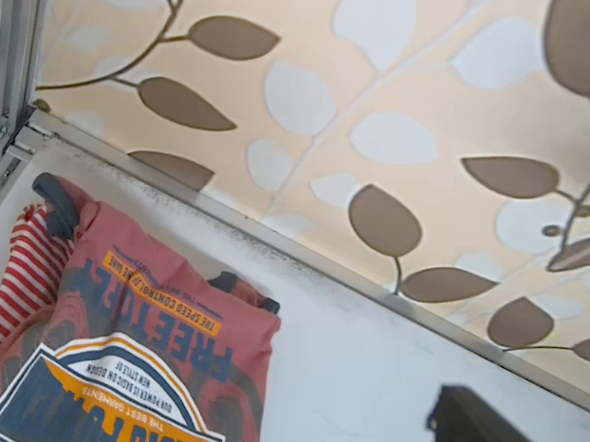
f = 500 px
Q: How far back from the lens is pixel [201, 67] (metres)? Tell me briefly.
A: The distance between the lens and pixel [201, 67] is 0.462 metres.
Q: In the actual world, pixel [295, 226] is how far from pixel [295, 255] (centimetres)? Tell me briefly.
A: The estimated distance from pixel [295, 255] to pixel [295, 226] is 3.3 centimetres.
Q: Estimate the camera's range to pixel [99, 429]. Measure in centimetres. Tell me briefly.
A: From where the picture was taken, pixel [99, 429] is about 36.2 centimetres away.
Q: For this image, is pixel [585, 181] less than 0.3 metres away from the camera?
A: No.
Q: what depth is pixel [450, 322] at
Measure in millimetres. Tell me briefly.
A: The camera sees pixel [450, 322] at a depth of 699 millimetres.
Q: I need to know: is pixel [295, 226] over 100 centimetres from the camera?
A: No.
